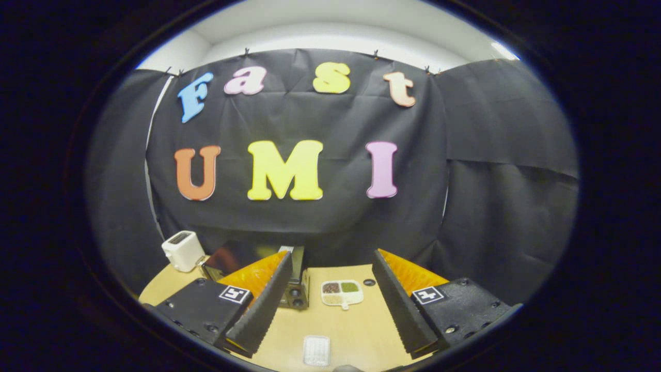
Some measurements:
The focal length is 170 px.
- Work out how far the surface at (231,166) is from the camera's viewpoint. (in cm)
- 68.1 centimeters.
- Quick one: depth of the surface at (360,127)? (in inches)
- 29.1 inches.
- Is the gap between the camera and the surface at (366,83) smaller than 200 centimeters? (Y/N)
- Y.
